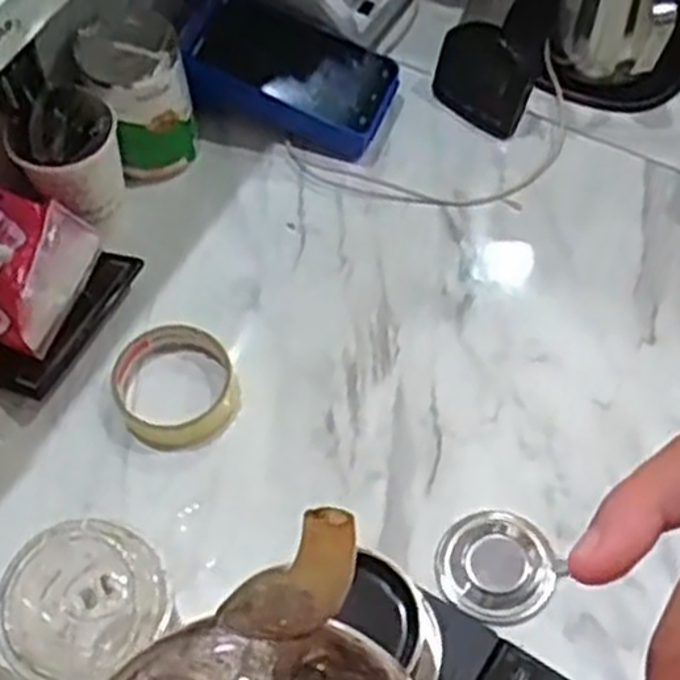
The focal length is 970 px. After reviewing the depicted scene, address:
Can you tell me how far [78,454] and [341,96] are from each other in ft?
1.10

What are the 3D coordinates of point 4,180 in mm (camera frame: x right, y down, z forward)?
(-235, -110, 695)

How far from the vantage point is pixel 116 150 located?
740 mm

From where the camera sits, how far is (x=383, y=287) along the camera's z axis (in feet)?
2.36

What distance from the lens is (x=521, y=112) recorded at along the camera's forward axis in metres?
0.80

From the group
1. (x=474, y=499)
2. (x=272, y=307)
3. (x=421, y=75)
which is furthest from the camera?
(x=421, y=75)

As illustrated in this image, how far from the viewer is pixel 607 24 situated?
0.80m

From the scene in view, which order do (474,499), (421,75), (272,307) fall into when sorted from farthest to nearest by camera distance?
(421,75) > (272,307) > (474,499)

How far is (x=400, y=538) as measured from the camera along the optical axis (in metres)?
0.63

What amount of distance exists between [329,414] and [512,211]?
0.21 metres

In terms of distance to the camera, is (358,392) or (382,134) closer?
(358,392)

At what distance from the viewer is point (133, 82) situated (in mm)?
706

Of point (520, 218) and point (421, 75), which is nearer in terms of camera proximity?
point (520, 218)

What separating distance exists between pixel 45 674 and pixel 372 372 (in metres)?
0.31

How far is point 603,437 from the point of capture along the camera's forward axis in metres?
0.65

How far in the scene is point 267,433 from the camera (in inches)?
26.09

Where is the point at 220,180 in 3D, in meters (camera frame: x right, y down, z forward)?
(-0.094, -0.122, 0.779)

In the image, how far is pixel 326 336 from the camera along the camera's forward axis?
0.70 metres

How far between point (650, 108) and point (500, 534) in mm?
375

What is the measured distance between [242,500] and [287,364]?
4.19 inches

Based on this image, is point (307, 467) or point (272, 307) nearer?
point (307, 467)

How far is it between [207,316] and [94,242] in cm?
9.4

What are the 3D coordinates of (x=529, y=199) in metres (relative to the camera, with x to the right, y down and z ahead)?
(0.141, -0.103, 0.754)
